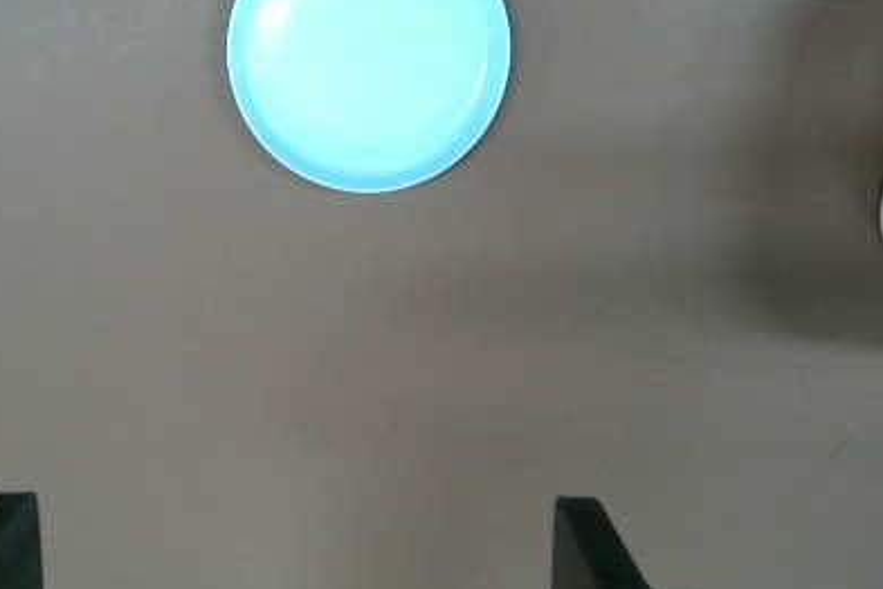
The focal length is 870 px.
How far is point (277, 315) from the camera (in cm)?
62.1
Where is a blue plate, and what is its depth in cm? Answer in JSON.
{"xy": [371, 48], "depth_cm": 58.3}
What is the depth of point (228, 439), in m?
0.64
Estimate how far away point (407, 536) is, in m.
0.65
